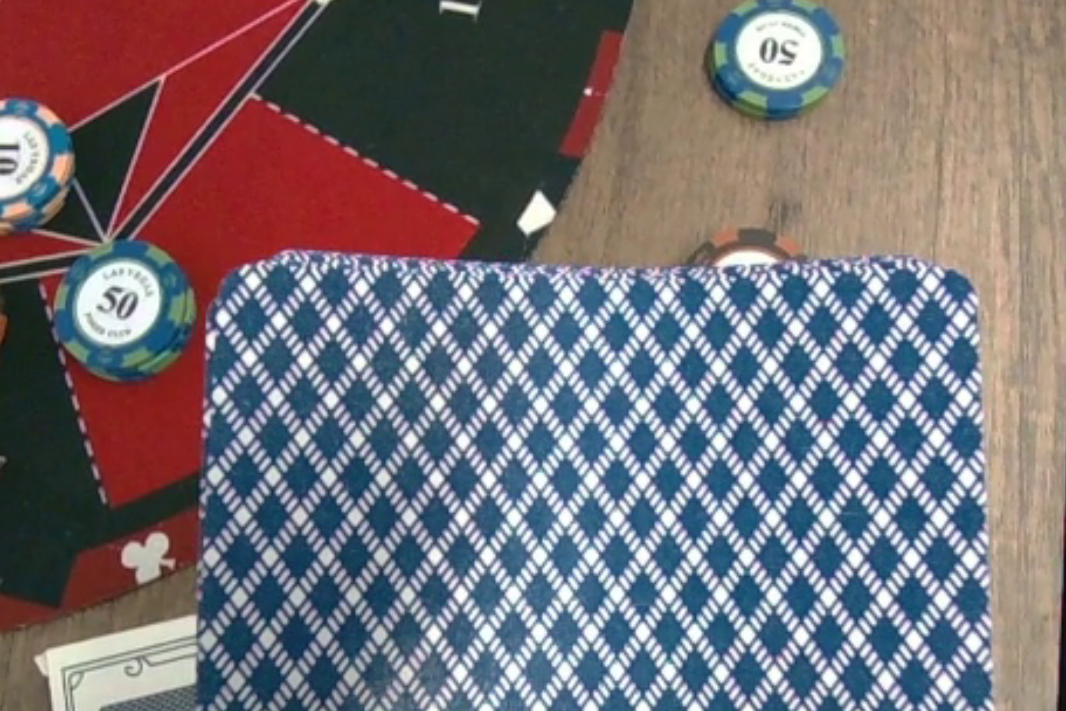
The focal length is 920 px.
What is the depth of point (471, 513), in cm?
7.0
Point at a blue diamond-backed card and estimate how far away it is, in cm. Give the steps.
Position in the image: (597, 564)
Edge pixels: (201, 615), (989, 620)
Apparent size = √((989 - 201)² + (620 - 615)²) = 788 px
Physical size ≈ 5.9 cm
Depth = focal length · physical size / apparent size = 920 · 5.9 / 788 = 6.9 cm
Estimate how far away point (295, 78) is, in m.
0.29
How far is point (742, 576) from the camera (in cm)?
6.9
